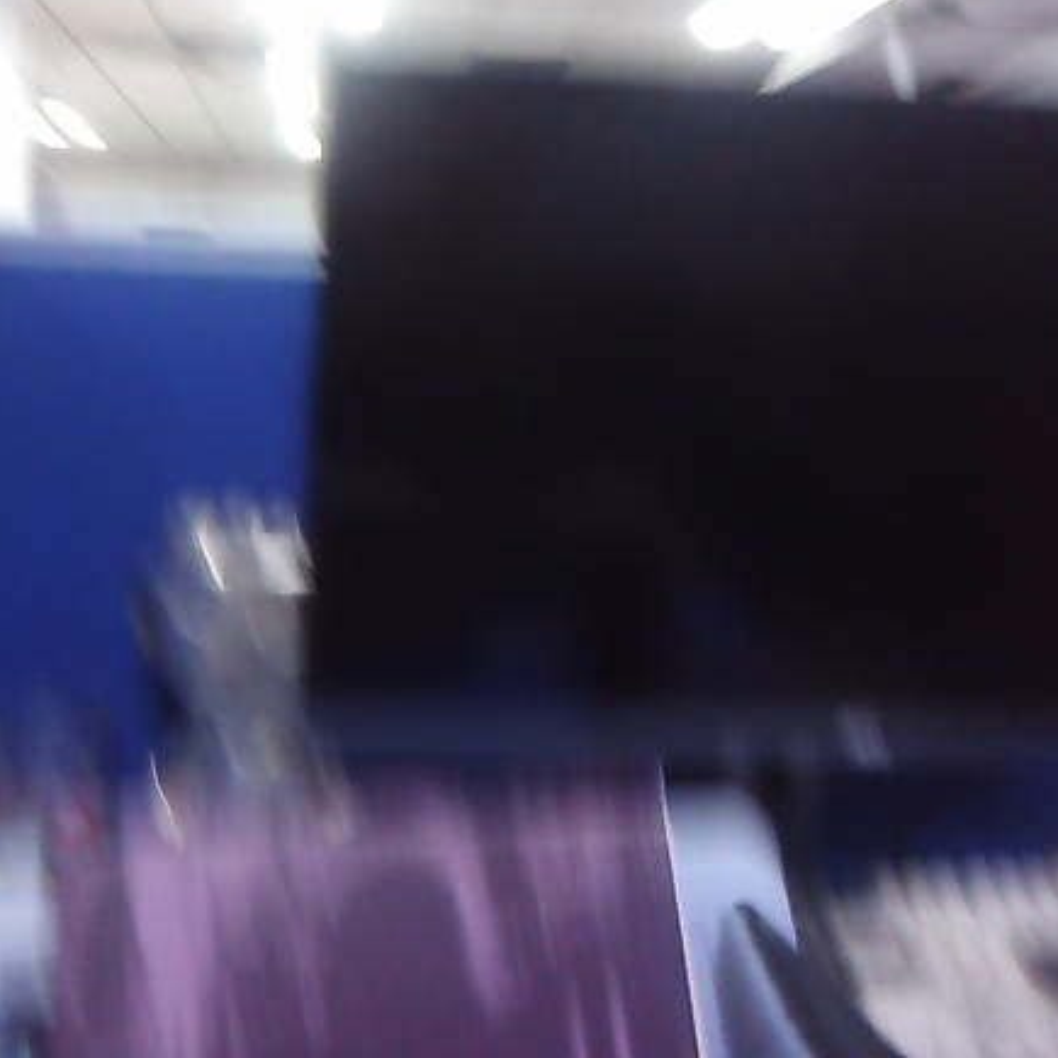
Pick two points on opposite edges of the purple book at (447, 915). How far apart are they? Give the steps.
Physical size ≈ 14.0 cm
Opposite edges: (59, 915), (677, 915)
Size in pixels = 677 − 59 = 618 px
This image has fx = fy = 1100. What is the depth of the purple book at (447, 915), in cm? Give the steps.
Depth = focal length × physical size ÷ size in pixels = 1100 × 14.0 ÷ 618 = 24.9 cm
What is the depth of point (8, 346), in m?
0.695
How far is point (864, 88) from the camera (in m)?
0.549
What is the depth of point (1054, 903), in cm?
65.2
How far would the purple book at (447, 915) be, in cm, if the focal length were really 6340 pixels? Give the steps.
Depth = focal length × physical size ÷ size in pixels = 6340 × 14.0 ÷ 618 = 143.6 cm
